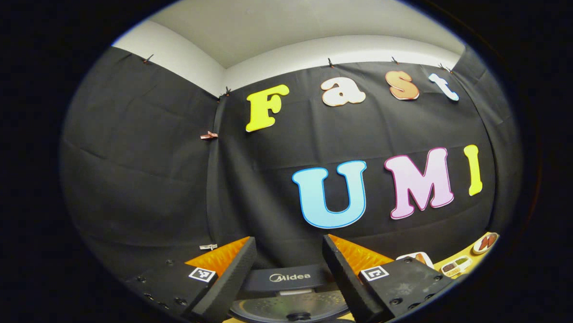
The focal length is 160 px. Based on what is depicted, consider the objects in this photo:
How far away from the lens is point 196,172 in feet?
2.403

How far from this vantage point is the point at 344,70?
0.749m

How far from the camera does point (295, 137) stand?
736 mm

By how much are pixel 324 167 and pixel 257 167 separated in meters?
0.329

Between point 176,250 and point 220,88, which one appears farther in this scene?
point 220,88

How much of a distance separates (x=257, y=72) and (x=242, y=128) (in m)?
0.628

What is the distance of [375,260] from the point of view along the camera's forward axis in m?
0.073

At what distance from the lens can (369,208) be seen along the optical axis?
512 mm

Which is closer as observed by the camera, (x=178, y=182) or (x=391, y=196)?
(x=391, y=196)

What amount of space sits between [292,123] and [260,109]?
9.76 inches

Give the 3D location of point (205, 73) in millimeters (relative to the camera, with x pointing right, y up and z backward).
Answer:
(-735, 912, -1039)

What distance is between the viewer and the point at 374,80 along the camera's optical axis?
649mm

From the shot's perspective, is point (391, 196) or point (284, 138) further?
point (284, 138)

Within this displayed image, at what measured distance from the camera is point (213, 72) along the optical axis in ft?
3.740

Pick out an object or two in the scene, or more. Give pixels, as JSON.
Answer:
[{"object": "divided dish", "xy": [455, 266]}, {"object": "plate", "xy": [485, 243]}, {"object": "rice cooker", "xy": [288, 297]}]

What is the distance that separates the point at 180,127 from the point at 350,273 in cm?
95.2

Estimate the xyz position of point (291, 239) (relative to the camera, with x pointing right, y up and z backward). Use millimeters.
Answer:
(19, -367, -567)

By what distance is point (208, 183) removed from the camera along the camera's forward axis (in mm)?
773
